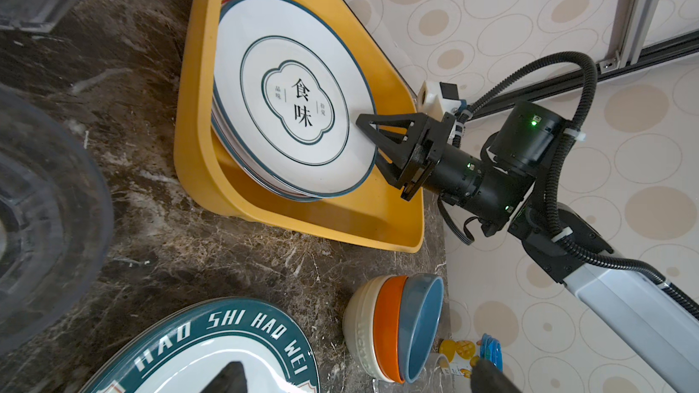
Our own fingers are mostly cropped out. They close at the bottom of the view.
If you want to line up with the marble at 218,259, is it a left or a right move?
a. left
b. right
a
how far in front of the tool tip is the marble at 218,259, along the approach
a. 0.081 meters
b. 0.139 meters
b
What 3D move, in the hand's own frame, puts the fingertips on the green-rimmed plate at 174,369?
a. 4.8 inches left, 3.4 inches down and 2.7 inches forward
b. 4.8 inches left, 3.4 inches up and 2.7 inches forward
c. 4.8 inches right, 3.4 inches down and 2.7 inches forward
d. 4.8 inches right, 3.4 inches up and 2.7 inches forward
a
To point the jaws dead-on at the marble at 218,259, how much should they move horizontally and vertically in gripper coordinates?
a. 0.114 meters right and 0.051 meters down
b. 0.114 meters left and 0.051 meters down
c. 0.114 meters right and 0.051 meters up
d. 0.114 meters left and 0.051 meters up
b
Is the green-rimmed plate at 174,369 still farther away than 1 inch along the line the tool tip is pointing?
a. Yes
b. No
a
